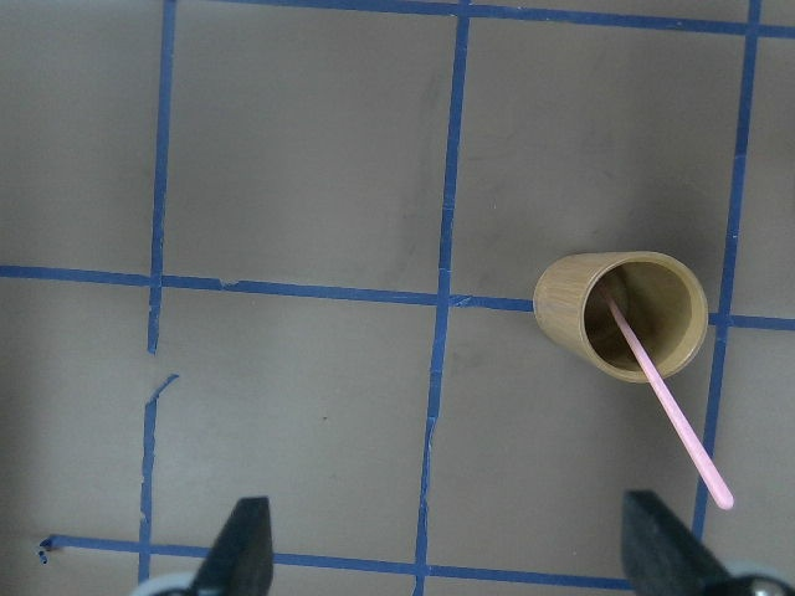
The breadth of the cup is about 80 millimetres.
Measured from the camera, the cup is 411 millimetres away.
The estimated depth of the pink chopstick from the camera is 292 millimetres.
